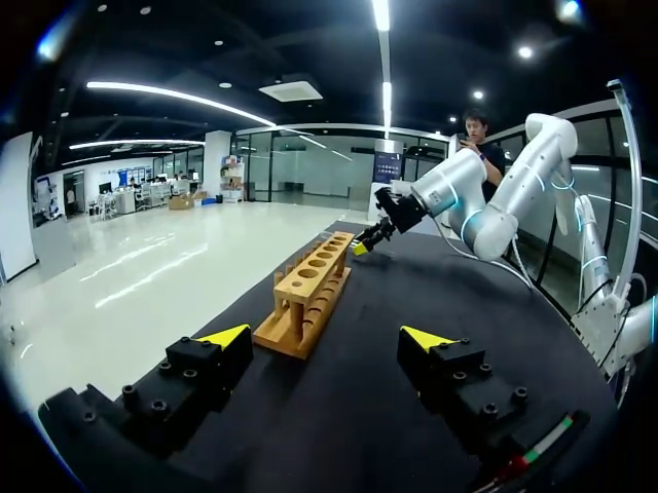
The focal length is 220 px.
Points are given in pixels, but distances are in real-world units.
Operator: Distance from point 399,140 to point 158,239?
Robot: 6.26 m
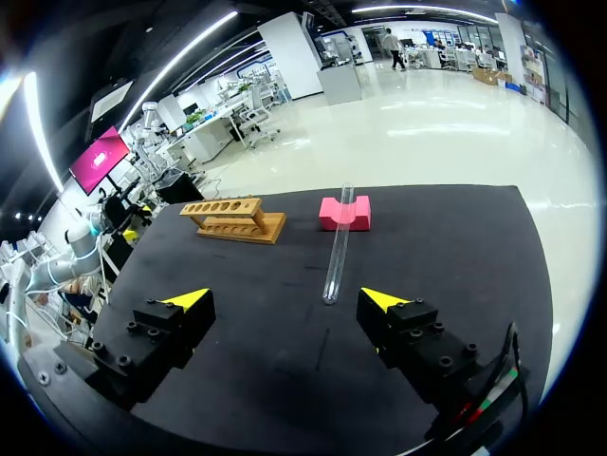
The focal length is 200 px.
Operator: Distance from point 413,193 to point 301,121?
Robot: 3.32 m
